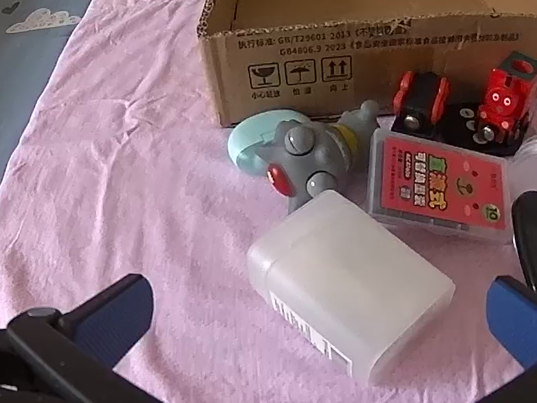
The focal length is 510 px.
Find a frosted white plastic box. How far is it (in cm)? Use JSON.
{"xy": [359, 293], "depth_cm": 22.1}
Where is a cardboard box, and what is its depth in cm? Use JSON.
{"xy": [335, 32], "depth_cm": 31.7}
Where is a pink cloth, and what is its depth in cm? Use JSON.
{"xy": [122, 178], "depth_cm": 33.2}
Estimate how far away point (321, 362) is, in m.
0.236
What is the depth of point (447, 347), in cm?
23.8
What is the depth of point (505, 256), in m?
0.277
